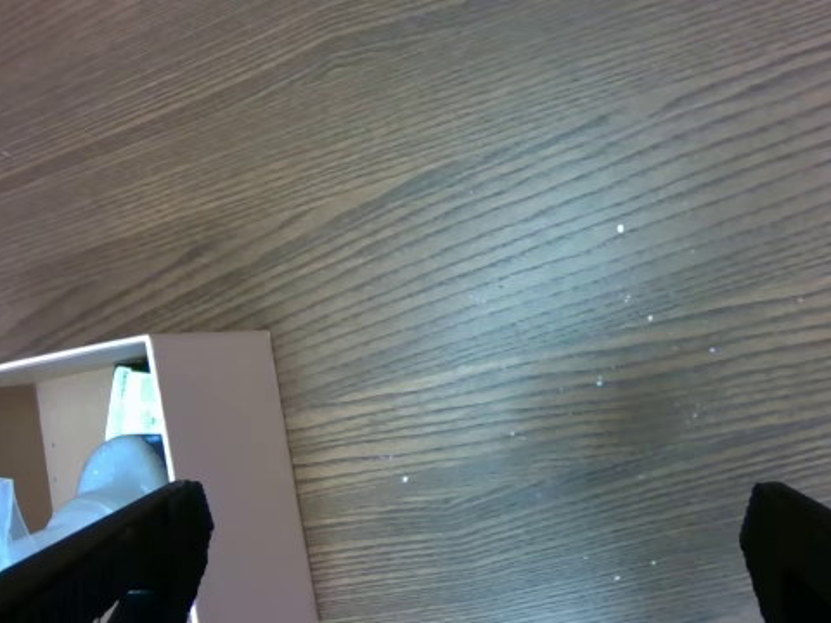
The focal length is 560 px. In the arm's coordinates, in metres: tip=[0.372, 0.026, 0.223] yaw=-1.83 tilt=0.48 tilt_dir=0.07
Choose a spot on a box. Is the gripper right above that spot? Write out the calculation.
Box: at (12, 416)
Where the gripper would land: (535, 379)
Error right in the picture: about -0.343 m
Error up in the picture: about -0.033 m
Picture right, in the arm's axes = (cos(yaw), sin(yaw)) = (cos(-1.83), sin(-1.83)) = (-0.256, -0.967)
Picture up, in the arm's axes = (-sin(yaw), cos(yaw)) = (0.967, -0.256)
Move = error right * picture right + error up * picture up = -0.343 * (-0.256, -0.967) + (-0.033) * (0.967, -0.256) = (0.056, 0.340) m
New position = tip + move = (0.372, 0.026) + (0.056, 0.340) = (0.428, 0.366) m
Length of the move = sqrt(0.056^2 + 0.340^2) = 0.345 m
Lined up (within 0.02 m)? 0.345 >= 0.02, so no
